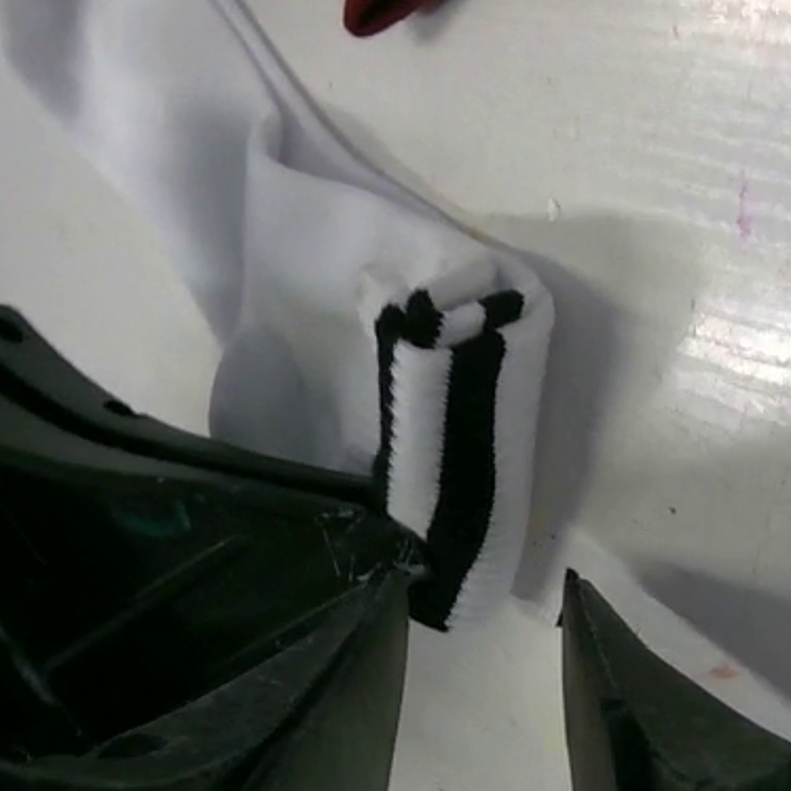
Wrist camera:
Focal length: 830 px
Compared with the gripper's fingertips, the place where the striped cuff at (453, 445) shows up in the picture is higher.
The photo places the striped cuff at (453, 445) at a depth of 0.14 m.
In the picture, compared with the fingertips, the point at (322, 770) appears lower.
